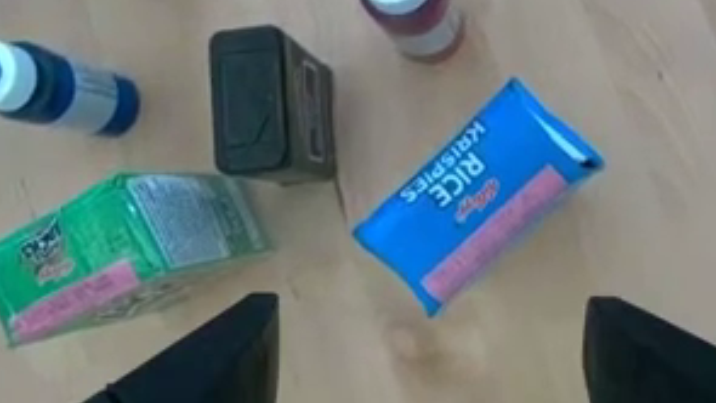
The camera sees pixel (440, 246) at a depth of two hundred forty-three millimetres.
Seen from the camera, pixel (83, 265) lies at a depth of two hundred seventy-four millimetres.
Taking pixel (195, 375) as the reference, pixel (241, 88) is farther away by two hundred twenty-nine millimetres.
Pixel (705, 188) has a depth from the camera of three hundred forty-six millimetres.
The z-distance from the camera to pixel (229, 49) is three hundred ten millimetres.
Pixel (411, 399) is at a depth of three hundred seventy-three millimetres.
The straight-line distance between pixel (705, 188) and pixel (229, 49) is two hundred fourteen millimetres.
